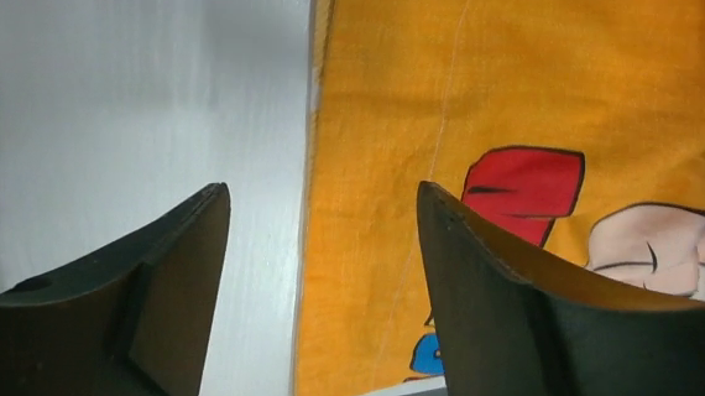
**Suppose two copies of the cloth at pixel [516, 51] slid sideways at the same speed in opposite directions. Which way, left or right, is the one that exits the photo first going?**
right

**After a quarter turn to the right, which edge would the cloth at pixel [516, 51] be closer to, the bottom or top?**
bottom

